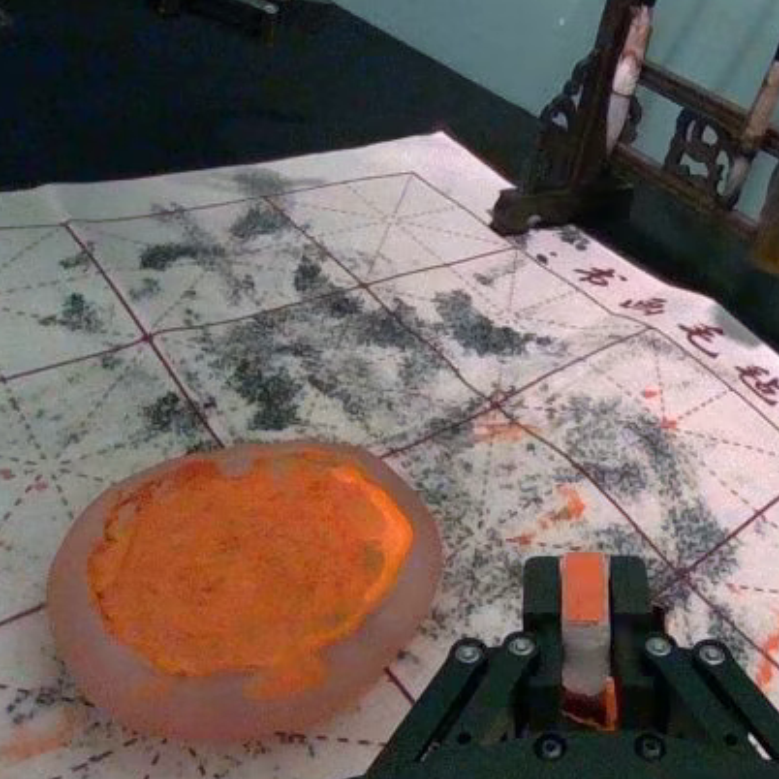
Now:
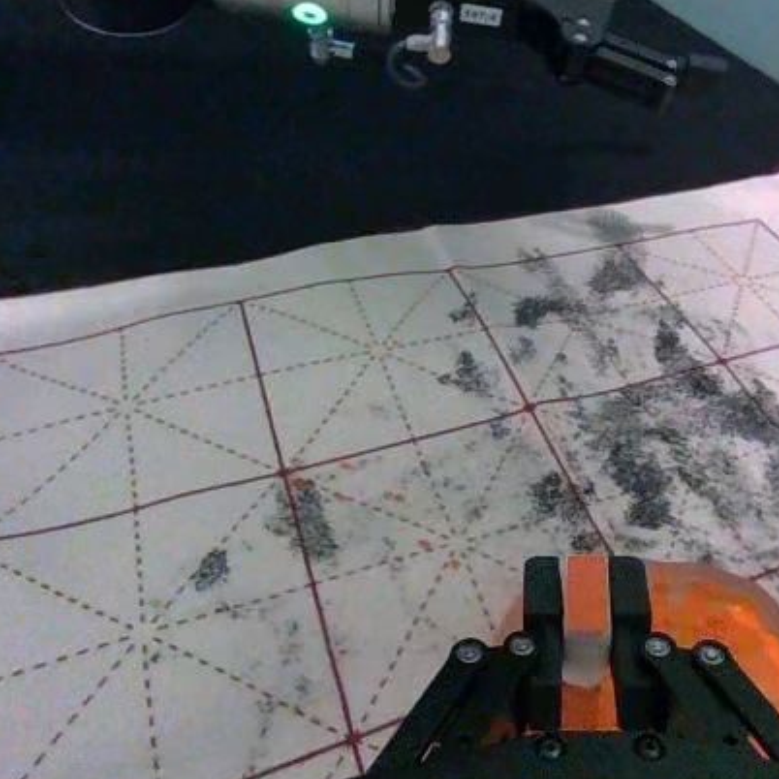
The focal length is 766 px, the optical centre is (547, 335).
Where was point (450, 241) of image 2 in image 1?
[68, 198]
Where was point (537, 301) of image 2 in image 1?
[170, 247]
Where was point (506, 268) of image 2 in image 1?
[136, 220]
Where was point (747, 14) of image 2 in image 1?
[409, 3]
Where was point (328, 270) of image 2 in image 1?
out of view
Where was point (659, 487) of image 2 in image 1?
[288, 394]
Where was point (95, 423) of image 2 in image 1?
out of view
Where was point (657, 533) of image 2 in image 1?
[282, 433]
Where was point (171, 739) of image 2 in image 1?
out of view
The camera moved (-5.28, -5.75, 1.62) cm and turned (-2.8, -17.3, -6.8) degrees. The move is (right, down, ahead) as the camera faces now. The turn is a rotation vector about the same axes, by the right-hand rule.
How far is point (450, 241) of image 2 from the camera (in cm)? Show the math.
Match in image 1: (68, 198)
Lens distortion: small
Corrected for the turn = (68, 198) rotated by (2.8, 17.3, 6.8) degrees = (361, 141)
Shift in y = 141 - 241 = -100 px
Pixels from centre = 141 - 335 = -194 px
Depth = (focal length * move down - pixels from centre * move ahead) / shift = (766 * (-5.75) - (-194) * 1.62) / (-100) = (-4404.5 - (-314.28)) / (-100) = -4090.22 / (-100) = 40.9 cm
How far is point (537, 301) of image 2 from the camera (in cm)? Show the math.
Match in image 1: (170, 247)
Lens distortion: small
Corrected for the turn = (170, 247) rotated by (2.8, 17.3, 6.8) degrees = (438, 191)
Shift in y = 191 - 301 = -110 px
Pixels from centre = 191 - 335 = -144 px
Depth = (focal length * move down - pixels from centre * move ahead) / shift = (766 * (-5.75) - (-144) * 1.62) / (-110) = (-4404.5 - (-233.28)) / (-110) = -4171.22 / (-110) = 37.9 cm
